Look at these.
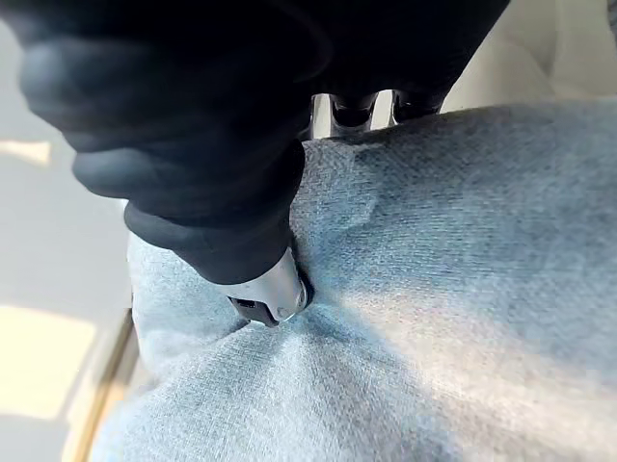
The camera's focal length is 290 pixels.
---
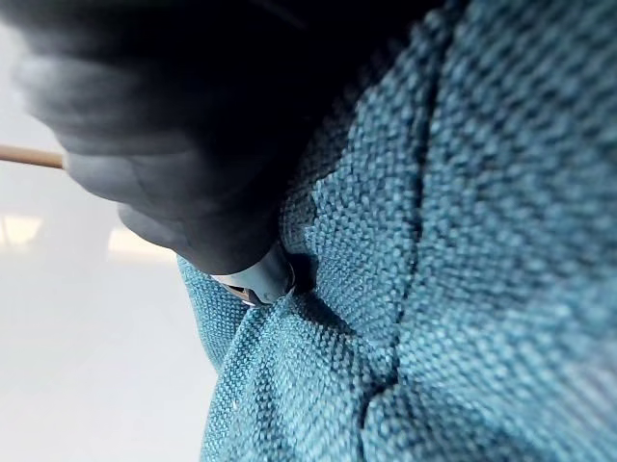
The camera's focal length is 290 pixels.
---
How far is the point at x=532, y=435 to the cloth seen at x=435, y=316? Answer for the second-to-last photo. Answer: 35 mm.
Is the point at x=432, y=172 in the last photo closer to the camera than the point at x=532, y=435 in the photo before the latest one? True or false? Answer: True.
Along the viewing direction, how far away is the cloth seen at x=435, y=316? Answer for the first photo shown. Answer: 84 mm.
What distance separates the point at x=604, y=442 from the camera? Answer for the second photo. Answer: 33 mm.
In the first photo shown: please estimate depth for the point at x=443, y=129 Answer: 82 mm.
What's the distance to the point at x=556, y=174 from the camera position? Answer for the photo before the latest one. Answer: 71 mm.
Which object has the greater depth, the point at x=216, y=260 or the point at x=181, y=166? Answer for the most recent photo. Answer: The point at x=216, y=260.
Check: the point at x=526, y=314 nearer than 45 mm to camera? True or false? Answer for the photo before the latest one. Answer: False.
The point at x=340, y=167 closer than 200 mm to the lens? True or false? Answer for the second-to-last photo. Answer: True.
